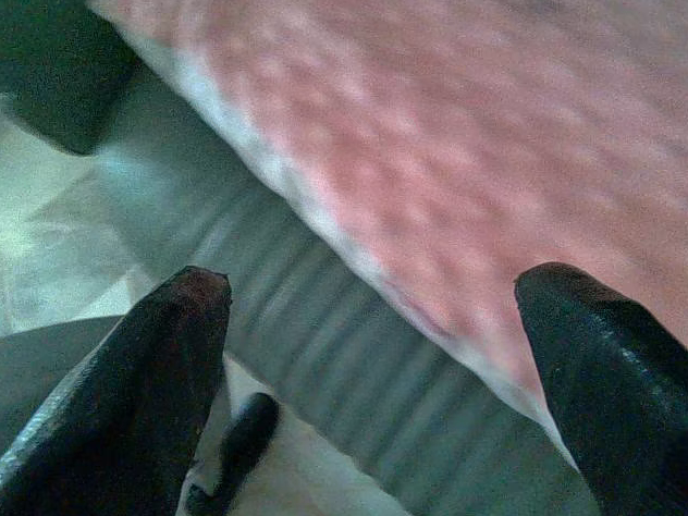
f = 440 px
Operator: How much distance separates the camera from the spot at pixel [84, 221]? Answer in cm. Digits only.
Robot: 91.6
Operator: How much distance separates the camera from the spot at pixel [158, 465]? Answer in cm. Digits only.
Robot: 6.7
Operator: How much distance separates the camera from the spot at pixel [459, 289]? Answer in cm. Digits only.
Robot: 15.0
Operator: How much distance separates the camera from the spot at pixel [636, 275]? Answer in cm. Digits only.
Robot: 13.2
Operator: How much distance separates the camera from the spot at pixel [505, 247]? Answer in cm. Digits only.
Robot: 14.6
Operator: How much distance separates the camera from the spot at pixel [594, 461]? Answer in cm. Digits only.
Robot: 7.3
